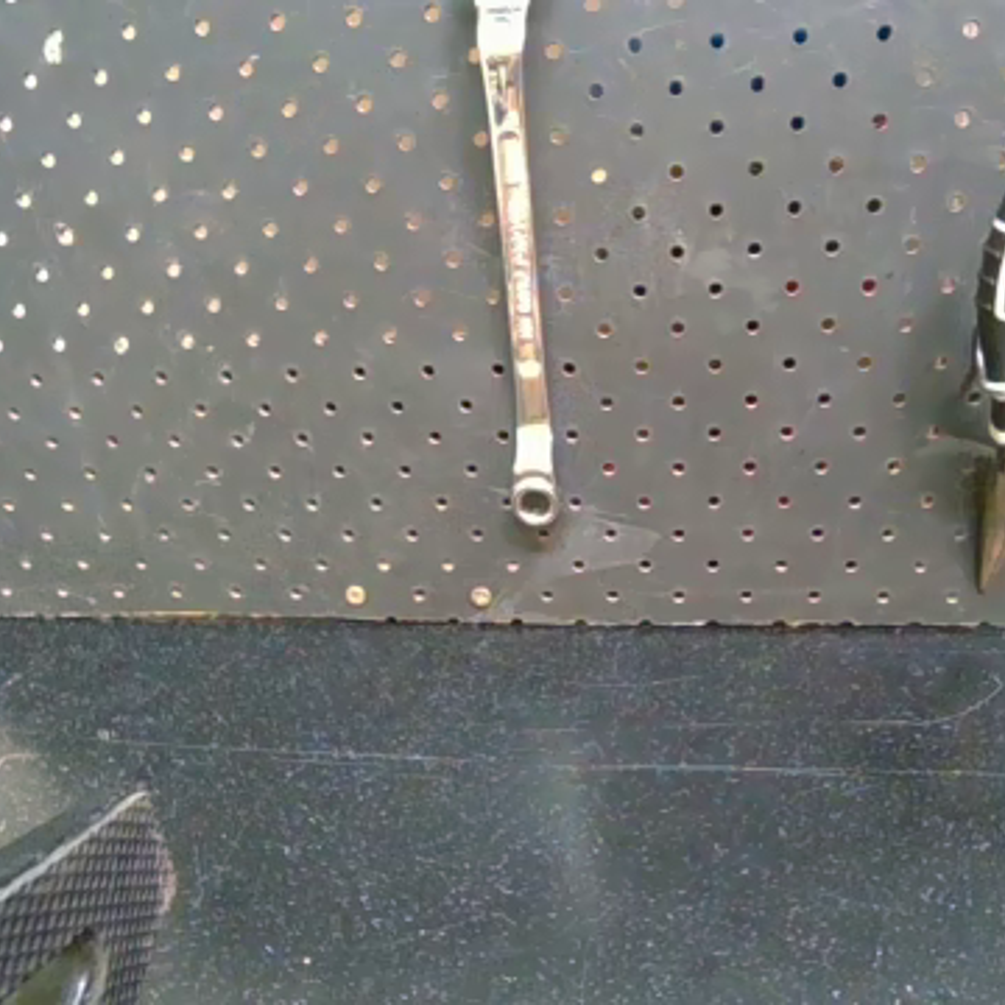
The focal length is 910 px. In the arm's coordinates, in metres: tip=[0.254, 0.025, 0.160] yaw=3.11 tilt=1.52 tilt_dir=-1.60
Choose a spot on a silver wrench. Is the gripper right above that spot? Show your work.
Silver wrench: at (537, 501)
Where the gripper would land: below the image
Gap right in the image ≈ -0.033 m
Gap up in the image ≈ 0.236 m
Image right, in the arm's axes = (cos(yaw), sin(yaw)) = (cos(3.11), sin(3.11)) = (-1.000, 0.032)
Image up, in the arm's axes = (-sin(yaw), cos(yaw)) = (-0.032, -1.000)
Move = gap right * image right + gap up * image up = -0.033 * (-1.000, 0.032) + 0.236 * (-0.032, -1.000) = (0.025, -0.237) m
New position = tip + move = (0.254, 0.025) + (0.025, -0.237) = (0.279, -0.212) m
Distance to move = sqrt(0.025^2 + (-0.237)^2) = 0.238 m
Lined up (within 0.02 m)? 0.238 >= 0.02, so no
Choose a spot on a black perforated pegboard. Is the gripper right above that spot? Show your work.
Black perforated pegboard: at (129, 207)
Where the gripper would land: below the image
Gap right in the image ≈ -0.176 m
Gap up in the image ≈ 0.257 m
Image right, in the arm's axes = (cos(yaw), sin(yaw)) = (cos(3.11), sin(3.11)) = (-1.000, 0.032)
Image up, in the arm's axes = (-sin(yaw), cos(yaw)) = (-0.032, -1.000)
Move = gap right * image right + gap up * image up = -0.176 * (-1.000, 0.032) + 0.257 * (-0.032, -1.000) = (0.168, -0.263) m
New position = tip + move = (0.254, 0.025) + (0.168, -0.263) = (0.422, -0.238) m
Distance to move = sqrt(0.168^2 + (-0.263)^2) = 0.312 m
Lined up (within 0.02 m)? 0.312 >= 0.02, so no
